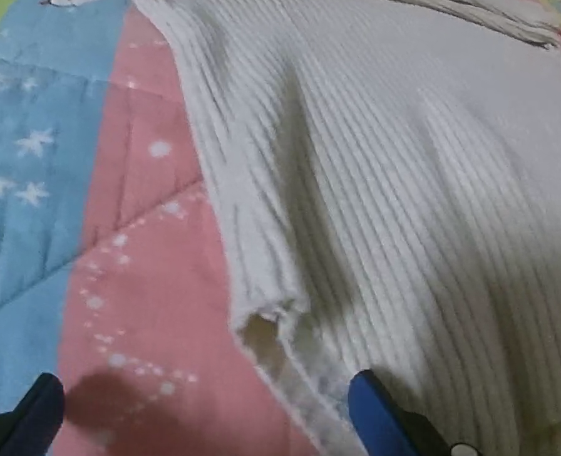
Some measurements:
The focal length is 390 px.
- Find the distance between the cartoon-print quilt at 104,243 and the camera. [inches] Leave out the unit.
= 5.3
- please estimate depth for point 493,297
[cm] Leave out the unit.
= 13.3
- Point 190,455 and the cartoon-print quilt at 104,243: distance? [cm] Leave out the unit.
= 8.4
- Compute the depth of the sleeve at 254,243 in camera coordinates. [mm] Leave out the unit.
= 114
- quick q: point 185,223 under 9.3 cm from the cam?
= No
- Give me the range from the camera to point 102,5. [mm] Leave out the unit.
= 231
